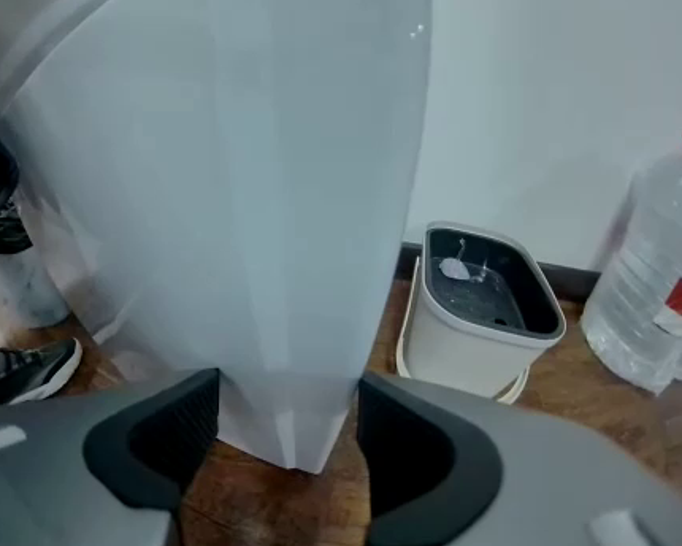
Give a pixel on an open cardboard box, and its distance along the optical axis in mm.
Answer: I don't see an open cardboard box.
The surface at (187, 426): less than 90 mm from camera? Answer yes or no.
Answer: Yes
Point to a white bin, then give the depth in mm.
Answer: (478, 310), 313 mm
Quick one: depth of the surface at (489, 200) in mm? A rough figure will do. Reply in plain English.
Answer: I'd estimate 433 mm.
